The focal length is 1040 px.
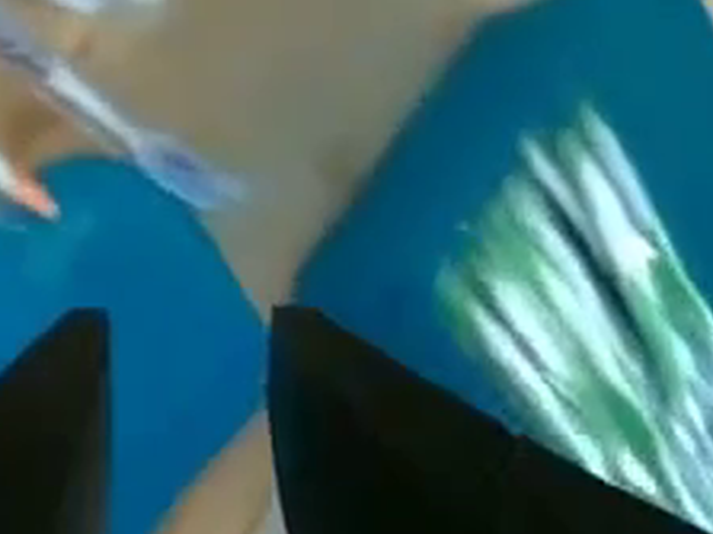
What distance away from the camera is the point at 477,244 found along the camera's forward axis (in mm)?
375

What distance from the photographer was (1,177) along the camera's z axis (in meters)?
0.268

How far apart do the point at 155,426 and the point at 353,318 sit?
6.8 centimetres

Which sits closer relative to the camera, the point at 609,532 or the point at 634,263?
the point at 609,532

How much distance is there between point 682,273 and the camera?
1.507 ft

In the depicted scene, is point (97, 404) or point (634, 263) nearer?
point (97, 404)

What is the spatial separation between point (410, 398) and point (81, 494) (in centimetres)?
2.8

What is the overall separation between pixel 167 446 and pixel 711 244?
0.861 ft

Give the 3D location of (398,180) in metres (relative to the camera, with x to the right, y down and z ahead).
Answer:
(0.012, -0.028, 0.349)

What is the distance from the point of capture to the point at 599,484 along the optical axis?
7.5cm

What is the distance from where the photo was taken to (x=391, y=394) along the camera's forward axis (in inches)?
3.47

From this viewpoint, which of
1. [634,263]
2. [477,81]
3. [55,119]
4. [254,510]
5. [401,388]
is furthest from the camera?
[634,263]

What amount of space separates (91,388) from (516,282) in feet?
1.006

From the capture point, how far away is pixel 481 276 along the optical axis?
0.374 metres

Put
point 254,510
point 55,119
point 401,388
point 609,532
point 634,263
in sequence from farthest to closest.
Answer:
point 634,263, point 254,510, point 55,119, point 401,388, point 609,532

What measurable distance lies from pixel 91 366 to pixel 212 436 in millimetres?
230

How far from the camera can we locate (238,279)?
1.071 feet

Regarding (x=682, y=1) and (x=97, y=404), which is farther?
(x=682, y=1)

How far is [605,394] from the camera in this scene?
40.4 centimetres

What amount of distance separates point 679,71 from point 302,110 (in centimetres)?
15.0

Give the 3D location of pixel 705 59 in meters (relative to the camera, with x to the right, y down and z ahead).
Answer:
(0.122, -0.076, 0.409)

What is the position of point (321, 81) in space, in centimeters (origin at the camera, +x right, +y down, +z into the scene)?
(-1.2, -6.3, 35.8)

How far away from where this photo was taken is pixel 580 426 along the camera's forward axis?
0.398 metres
